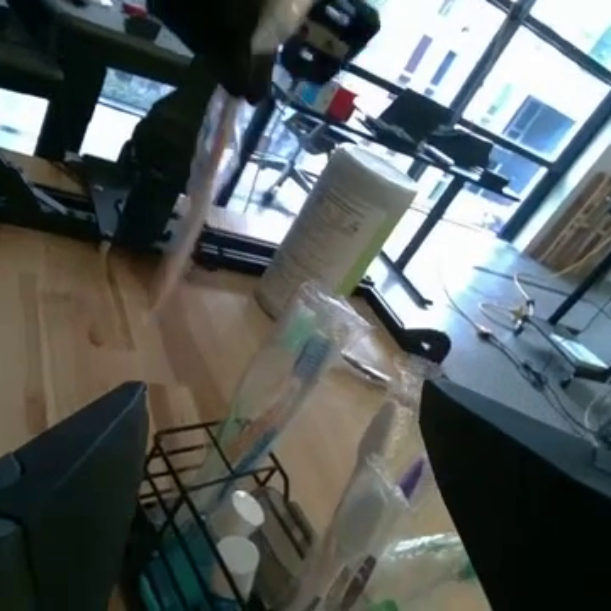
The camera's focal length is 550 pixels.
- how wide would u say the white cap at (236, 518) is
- I'd say 2.8 cm.
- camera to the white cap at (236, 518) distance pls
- I'd estimate 29.0 cm.
